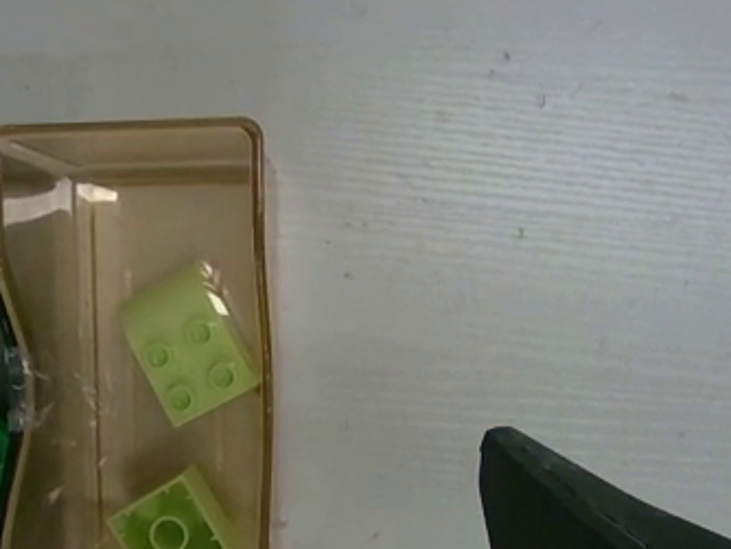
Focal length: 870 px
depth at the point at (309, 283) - 11.8 in
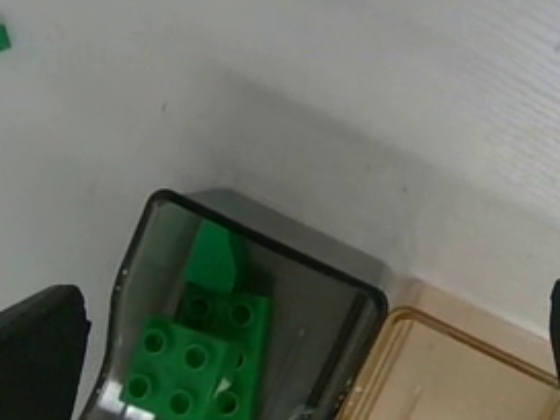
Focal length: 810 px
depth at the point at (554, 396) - 11.5 in
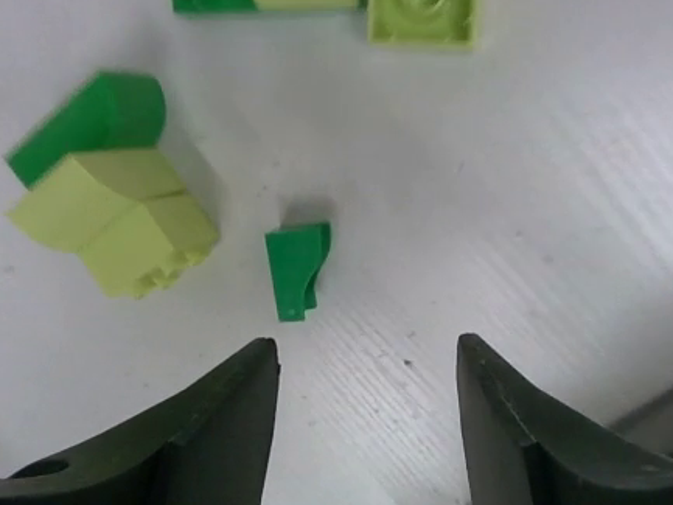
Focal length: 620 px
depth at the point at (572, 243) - 7.9 in
